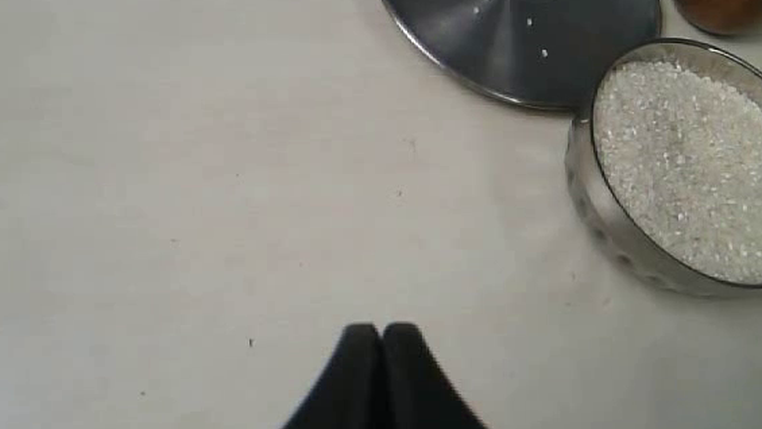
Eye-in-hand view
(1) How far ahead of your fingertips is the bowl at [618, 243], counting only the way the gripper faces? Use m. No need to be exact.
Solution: About 0.20 meters.
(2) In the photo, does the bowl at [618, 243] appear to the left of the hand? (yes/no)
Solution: No.
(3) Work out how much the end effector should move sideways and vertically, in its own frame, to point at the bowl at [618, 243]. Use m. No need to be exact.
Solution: Right: 0.12 meters and down: 0.06 meters.
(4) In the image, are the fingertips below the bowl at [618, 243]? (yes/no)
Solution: Yes.
